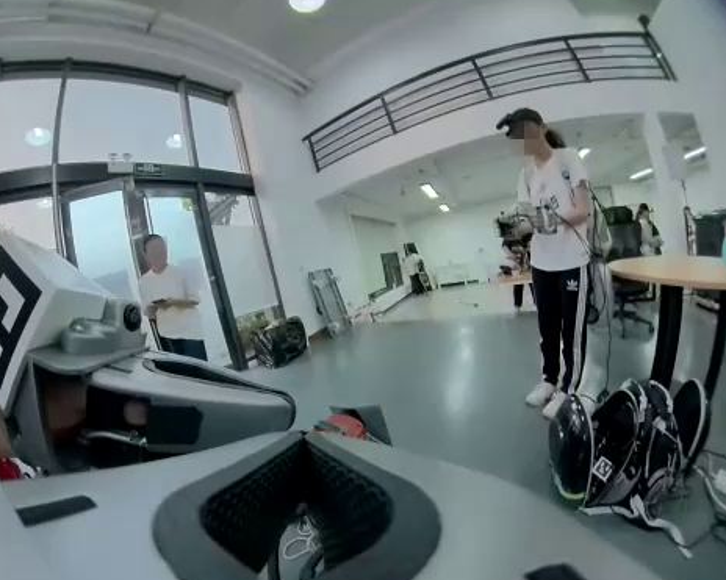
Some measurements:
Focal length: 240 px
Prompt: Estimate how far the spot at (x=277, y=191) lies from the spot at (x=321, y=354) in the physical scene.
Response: About 8.3 feet.

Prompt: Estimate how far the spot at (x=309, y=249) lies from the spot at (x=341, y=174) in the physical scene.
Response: About 4.8 feet.

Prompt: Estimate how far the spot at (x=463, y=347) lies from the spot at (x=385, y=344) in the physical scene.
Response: About 3.1 feet.

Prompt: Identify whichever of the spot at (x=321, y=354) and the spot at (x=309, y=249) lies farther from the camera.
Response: The spot at (x=309, y=249).

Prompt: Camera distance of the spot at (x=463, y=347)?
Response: About 8.0 feet.

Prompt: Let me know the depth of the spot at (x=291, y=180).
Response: About 12.2 feet.

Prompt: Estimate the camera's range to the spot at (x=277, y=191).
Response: About 11.2 feet.

